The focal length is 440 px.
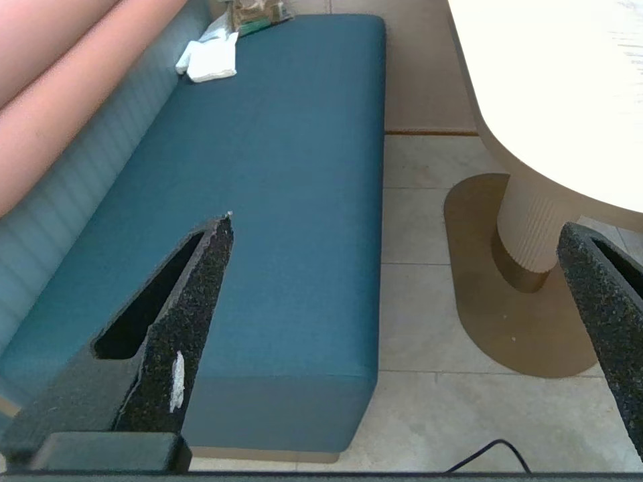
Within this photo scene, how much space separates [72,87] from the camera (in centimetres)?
66.8

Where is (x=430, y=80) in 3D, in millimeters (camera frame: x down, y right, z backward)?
(-527, 358, -1412)

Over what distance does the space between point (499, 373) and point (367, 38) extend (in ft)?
2.97

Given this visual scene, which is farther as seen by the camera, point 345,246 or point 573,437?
point 573,437

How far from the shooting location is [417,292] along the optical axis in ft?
3.71

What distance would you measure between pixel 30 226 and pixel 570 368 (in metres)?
1.07

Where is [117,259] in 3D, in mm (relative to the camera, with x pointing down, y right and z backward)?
(28, -305, -677)

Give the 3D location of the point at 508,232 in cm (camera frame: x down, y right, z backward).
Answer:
(-2.1, 46.6, -105.1)

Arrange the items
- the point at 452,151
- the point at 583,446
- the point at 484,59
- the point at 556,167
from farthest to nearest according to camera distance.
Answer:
the point at 452,151 > the point at 583,446 > the point at 484,59 > the point at 556,167

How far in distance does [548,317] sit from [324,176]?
68.2 cm

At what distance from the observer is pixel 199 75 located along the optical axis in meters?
1.04

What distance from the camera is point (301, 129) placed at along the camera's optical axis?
0.89m

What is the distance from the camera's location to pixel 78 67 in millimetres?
685

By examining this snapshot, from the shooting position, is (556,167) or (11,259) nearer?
(556,167)

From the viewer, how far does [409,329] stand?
1061 millimetres

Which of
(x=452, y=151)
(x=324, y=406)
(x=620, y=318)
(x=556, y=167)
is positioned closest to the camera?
(x=620, y=318)

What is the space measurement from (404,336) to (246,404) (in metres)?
0.53

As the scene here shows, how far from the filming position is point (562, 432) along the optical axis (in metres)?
0.87

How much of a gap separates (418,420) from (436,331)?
0.739 feet

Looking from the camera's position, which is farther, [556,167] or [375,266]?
[375,266]

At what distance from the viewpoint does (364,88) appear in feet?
3.20

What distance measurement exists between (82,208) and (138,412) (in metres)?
0.75

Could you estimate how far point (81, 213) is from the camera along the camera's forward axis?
72.9 cm
